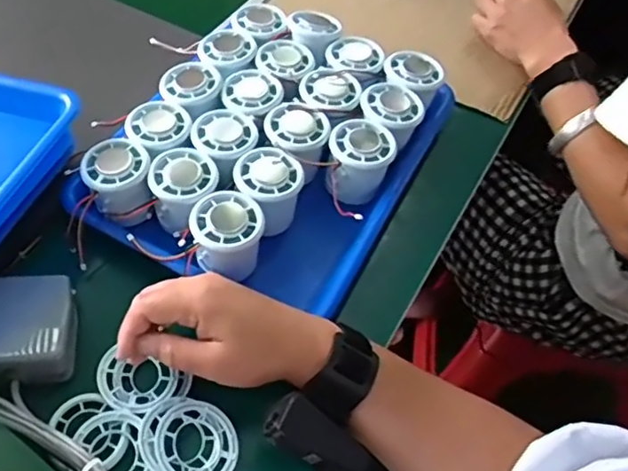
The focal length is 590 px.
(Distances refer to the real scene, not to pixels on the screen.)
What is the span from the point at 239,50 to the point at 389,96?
15.1 centimetres

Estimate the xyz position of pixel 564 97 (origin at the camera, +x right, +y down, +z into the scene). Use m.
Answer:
(0.242, -0.137, 0.626)

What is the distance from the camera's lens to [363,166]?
0.509 metres

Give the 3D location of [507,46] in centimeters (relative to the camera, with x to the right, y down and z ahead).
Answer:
(20.1, -20.2, 66.8)

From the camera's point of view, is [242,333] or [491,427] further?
[491,427]

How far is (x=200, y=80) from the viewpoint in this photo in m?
0.534

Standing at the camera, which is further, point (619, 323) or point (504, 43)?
point (619, 323)

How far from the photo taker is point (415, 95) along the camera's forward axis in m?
0.566

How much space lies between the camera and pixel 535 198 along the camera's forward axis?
34.46 inches

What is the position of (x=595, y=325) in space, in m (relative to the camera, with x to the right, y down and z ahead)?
(0.343, 0.112, 0.798)

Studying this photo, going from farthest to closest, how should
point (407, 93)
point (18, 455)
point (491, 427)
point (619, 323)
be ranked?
1. point (619, 323)
2. point (407, 93)
3. point (491, 427)
4. point (18, 455)

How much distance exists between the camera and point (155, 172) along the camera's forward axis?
0.469 metres

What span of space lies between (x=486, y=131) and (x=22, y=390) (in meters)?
0.511

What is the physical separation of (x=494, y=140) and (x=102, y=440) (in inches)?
18.97

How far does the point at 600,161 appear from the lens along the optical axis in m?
0.570

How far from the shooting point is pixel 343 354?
0.393m

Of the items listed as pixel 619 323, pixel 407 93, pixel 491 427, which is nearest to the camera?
pixel 491 427

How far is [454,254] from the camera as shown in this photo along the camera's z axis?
928 millimetres

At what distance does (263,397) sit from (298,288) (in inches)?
4.48

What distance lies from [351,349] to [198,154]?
20.6cm

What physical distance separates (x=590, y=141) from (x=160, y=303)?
0.417 m

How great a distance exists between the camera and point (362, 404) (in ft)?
1.314

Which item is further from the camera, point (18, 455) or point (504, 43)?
point (504, 43)
